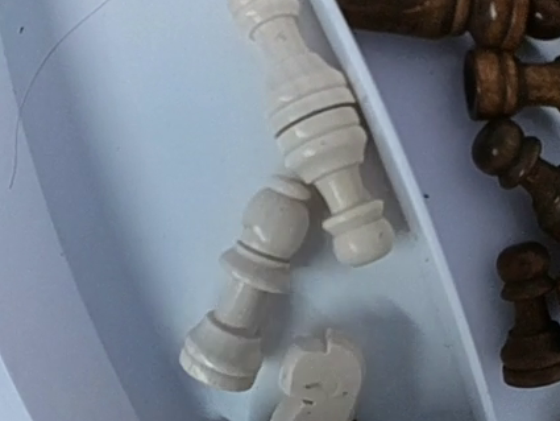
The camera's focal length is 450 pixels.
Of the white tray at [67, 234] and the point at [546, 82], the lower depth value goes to the point at [546, 82].
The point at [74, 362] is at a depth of 0.090 metres.
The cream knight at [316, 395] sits 0.077 metres from the camera.
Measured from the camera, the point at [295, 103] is 0.077 metres away.
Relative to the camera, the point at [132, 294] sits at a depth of 0.099 metres.
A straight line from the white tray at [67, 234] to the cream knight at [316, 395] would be 0.069 metres long.
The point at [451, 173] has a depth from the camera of 0.085 metres.
